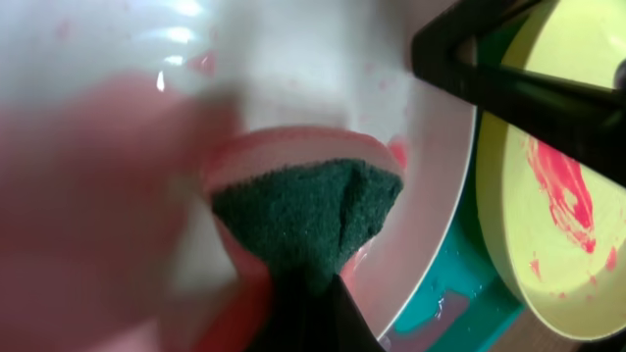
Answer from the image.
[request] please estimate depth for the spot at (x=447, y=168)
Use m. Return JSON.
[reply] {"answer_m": 0.123}
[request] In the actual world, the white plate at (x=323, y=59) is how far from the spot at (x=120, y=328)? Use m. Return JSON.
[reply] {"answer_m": 0.099}
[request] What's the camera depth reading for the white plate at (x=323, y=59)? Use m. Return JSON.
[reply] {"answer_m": 0.099}
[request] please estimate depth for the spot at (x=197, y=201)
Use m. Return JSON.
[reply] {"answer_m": 0.092}
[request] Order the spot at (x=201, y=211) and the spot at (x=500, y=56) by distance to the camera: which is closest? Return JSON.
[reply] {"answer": "spot at (x=201, y=211)"}
